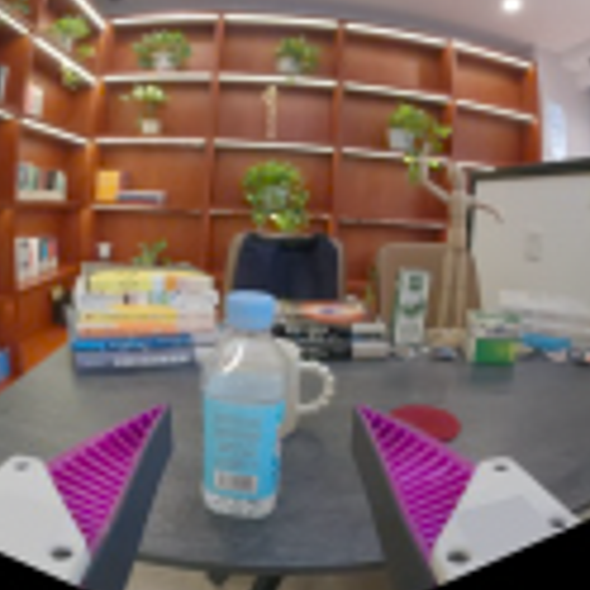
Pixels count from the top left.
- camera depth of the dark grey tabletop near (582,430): 1.3 ft
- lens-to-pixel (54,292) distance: 8.2 ft
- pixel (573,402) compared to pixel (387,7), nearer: Pixel (573,402)
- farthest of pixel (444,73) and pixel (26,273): Pixel (444,73)
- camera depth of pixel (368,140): 8.6 ft
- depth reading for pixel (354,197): 8.8 ft
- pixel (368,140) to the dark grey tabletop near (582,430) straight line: 8.3 ft
